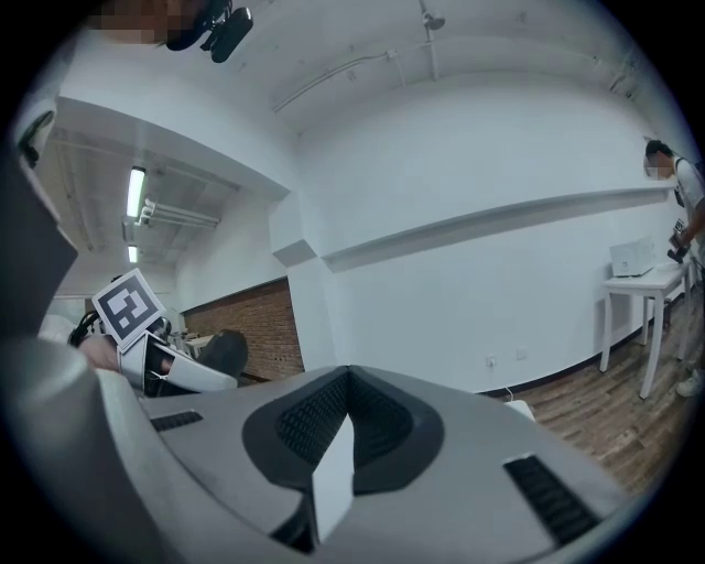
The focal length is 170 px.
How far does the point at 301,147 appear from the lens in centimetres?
137.0

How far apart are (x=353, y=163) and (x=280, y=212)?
721mm

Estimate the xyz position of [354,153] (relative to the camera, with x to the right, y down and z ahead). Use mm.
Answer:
(7, -1045, 1172)

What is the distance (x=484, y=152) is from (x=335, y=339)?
179.6 cm

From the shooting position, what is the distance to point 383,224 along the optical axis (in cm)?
110.8

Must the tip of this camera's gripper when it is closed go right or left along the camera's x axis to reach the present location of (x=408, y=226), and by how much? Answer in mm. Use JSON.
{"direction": "right", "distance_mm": 371}

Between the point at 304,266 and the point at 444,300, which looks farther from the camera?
the point at 304,266

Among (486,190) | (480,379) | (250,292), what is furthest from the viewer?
(250,292)

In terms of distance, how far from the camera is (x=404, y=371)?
1180 mm

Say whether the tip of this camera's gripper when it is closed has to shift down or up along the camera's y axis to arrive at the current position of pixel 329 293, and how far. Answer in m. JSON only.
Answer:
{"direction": "down", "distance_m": 0.052}

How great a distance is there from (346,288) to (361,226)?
514mm

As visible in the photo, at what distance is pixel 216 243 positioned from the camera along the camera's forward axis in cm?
208.6

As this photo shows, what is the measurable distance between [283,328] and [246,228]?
4.211ft

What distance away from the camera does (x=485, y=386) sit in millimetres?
930

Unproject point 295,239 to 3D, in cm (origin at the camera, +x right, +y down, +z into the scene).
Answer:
(-43.8, -31.3, 120.8)

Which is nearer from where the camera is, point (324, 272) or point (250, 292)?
point (324, 272)

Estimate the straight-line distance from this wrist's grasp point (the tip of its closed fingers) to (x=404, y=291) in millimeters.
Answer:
1156

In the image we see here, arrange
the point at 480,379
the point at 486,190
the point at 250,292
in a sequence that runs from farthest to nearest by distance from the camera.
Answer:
1. the point at 250,292
2. the point at 480,379
3. the point at 486,190

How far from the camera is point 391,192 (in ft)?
3.54

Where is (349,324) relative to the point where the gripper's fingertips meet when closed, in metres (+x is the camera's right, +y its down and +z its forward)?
(-0.023, 0.315, 1.260)

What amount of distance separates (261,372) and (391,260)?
206.7 cm

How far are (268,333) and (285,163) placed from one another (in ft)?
5.72

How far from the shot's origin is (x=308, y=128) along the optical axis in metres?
1.35

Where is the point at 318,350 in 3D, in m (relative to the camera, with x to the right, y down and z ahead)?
(-0.285, 0.583, 1.303)

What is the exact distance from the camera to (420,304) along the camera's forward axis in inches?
45.26

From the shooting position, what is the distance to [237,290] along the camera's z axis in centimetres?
183.7
